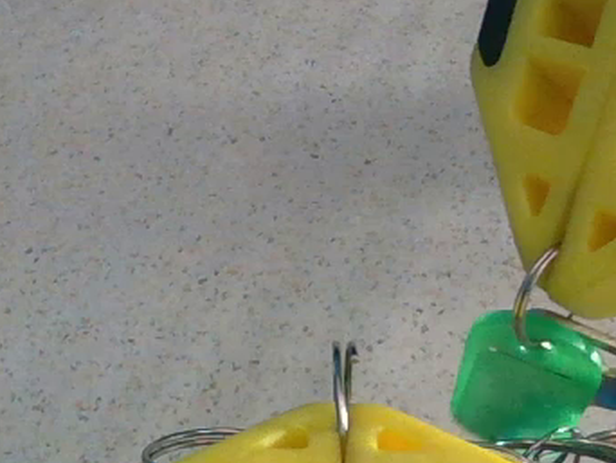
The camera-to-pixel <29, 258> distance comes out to 38.6 cm.
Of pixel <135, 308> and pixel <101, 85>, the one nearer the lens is pixel <135, 308>.
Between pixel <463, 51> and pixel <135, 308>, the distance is 25.4 cm.
